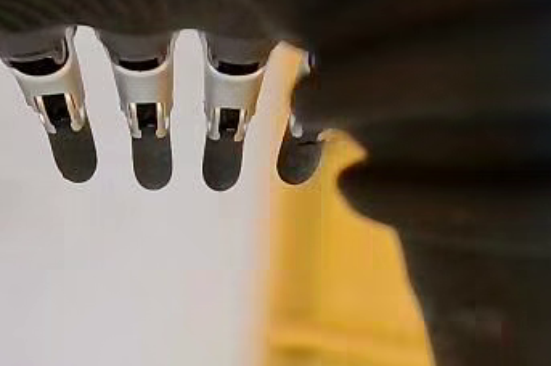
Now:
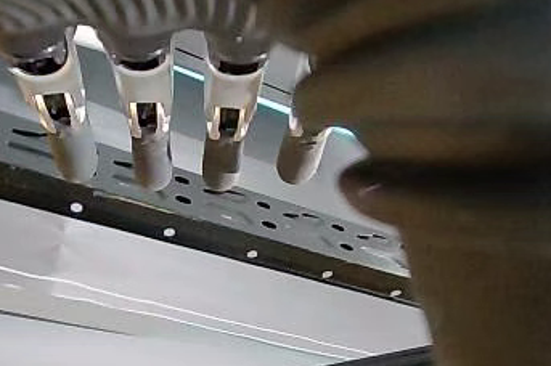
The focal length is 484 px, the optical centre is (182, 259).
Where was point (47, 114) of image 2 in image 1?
on the gripper
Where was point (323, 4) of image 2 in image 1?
on the gripper
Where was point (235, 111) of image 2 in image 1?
on the gripper
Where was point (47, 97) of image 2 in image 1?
on the gripper
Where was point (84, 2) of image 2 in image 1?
on the gripper
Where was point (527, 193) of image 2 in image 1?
on the gripper
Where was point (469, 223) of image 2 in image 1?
on the gripper
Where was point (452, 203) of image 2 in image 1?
on the gripper
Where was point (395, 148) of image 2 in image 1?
on the gripper
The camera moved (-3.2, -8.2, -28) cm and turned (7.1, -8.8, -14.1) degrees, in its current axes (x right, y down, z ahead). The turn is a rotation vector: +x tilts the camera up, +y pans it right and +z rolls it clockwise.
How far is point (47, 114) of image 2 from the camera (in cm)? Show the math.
Same point in image 1: it moves with the camera, so can't triangulate
Depth by eye ≈ 16.1 cm
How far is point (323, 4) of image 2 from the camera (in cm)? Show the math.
Same point in image 1: it moves with the camera, so can't triangulate
Depth by eye ≈ 5.8 cm
